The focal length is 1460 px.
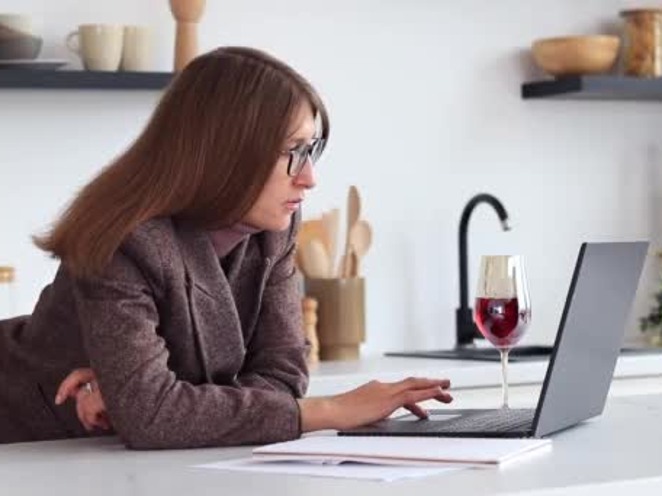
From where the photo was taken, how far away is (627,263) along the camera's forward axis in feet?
6.06

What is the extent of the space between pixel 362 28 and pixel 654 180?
3.42ft

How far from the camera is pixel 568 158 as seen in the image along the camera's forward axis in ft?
13.8

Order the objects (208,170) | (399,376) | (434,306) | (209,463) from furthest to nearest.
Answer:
(434,306) > (399,376) > (208,170) > (209,463)

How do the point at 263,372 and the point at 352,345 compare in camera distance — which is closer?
the point at 263,372

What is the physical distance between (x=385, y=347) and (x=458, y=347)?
197 millimetres

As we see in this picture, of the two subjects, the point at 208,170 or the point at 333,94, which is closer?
the point at 208,170

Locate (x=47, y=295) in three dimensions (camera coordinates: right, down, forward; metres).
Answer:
(-0.40, 0.07, 2.04)

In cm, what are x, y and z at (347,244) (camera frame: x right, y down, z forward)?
(4, -1, 373)

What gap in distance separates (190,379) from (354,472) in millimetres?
556

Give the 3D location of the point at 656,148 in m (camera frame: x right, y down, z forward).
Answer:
(0.97, -0.29, 4.33)

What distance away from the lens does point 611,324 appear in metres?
1.88

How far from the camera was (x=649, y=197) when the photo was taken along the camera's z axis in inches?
170

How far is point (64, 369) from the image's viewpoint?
204cm

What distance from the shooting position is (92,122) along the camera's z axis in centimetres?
360

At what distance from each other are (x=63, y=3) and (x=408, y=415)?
192 centimetres

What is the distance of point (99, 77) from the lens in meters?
3.43

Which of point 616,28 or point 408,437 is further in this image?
point 616,28

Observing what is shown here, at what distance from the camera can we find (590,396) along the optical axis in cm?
186

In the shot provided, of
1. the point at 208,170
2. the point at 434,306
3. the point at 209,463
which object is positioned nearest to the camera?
the point at 209,463

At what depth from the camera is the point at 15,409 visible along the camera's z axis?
208 cm

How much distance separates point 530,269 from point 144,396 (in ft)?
8.08

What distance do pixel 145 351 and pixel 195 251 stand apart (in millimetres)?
225
